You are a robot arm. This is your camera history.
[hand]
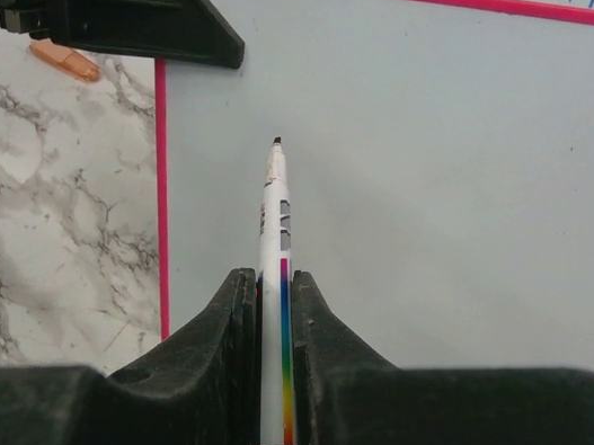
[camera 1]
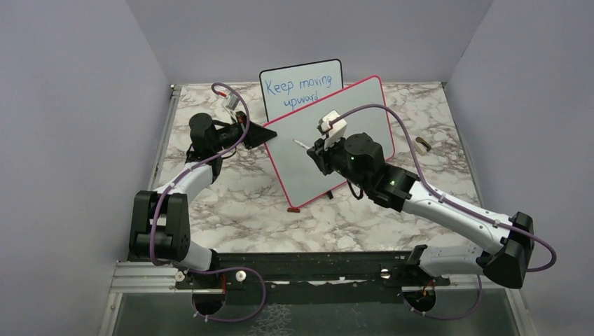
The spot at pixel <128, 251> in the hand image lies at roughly forty-three centimetres from the camera.
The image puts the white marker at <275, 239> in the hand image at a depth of fifteen centimetres.
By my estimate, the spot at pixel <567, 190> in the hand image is twenty-four centimetres from the camera.
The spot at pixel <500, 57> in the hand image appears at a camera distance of twenty-one centimetres.
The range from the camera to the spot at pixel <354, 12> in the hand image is twenty-two centimetres.
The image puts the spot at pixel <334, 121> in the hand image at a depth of twenty-four centimetres.
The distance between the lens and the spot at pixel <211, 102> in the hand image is twenty-five centimetres.
